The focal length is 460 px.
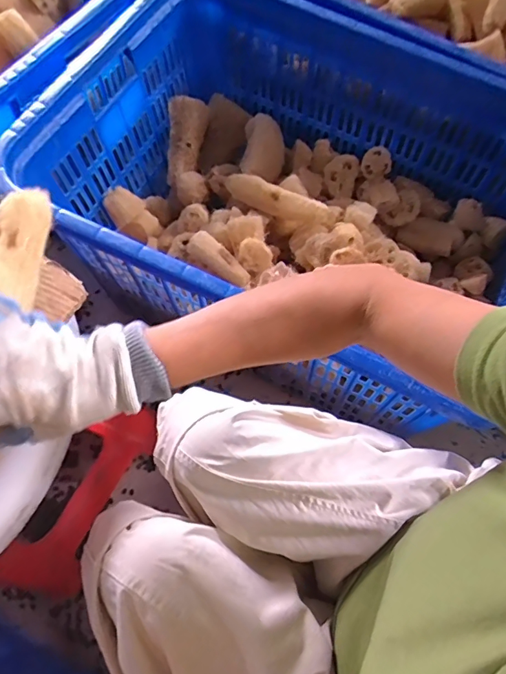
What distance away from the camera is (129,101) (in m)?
0.884

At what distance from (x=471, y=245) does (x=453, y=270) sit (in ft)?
0.189

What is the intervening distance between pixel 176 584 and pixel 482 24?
1.163 meters

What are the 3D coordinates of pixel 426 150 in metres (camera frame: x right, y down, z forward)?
(0.345, -0.366, 0.922)

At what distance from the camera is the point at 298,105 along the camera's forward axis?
0.997 metres

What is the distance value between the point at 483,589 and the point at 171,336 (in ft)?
0.909

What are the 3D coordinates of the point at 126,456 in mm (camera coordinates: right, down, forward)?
(-217, 209, 785)

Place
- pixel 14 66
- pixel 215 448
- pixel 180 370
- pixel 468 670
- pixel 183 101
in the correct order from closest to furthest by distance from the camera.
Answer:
pixel 468 670, pixel 180 370, pixel 215 448, pixel 14 66, pixel 183 101

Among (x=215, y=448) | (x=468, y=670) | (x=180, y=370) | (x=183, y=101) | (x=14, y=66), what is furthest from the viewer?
(x=183, y=101)

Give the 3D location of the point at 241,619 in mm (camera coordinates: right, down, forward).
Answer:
(-10, 248, 377)

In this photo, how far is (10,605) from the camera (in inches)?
30.91

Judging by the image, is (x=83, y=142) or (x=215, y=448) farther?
(x=83, y=142)

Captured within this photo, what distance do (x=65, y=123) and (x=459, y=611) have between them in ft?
2.740

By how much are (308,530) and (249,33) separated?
92.4 centimetres

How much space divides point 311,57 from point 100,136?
1.400 feet

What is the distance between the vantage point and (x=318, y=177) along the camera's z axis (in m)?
0.939

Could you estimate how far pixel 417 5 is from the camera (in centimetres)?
101.1

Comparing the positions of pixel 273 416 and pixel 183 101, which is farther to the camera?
pixel 183 101

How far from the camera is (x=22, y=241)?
38.6 centimetres

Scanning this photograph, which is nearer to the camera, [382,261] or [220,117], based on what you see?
[382,261]

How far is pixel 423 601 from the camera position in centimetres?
27.9

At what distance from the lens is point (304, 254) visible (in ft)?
2.732

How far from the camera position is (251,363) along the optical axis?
0.379 meters
